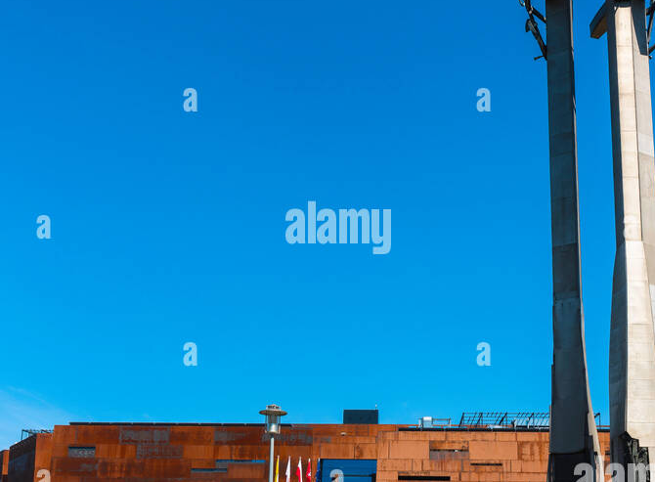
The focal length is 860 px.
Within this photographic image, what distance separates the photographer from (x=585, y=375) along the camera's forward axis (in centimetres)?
4695

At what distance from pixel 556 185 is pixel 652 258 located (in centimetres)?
778

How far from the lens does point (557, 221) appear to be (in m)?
49.8

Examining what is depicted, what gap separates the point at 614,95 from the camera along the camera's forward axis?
47327 millimetres

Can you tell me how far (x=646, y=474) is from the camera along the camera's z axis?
1612 inches

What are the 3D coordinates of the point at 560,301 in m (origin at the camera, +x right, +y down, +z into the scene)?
(13.28, 3.47, 48.61)

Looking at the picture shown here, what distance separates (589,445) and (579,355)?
16.4ft

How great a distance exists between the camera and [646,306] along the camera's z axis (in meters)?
43.5

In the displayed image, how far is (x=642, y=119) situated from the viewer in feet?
154

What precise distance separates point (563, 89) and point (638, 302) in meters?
14.8

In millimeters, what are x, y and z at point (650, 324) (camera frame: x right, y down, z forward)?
(16444, 4242, 43350)

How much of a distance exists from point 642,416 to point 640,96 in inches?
687

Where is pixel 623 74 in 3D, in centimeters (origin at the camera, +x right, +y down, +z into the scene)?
(1619, -906, 4714)

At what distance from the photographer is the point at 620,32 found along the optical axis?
47.7 metres

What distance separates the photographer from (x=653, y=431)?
41844 mm

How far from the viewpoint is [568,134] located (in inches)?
1998
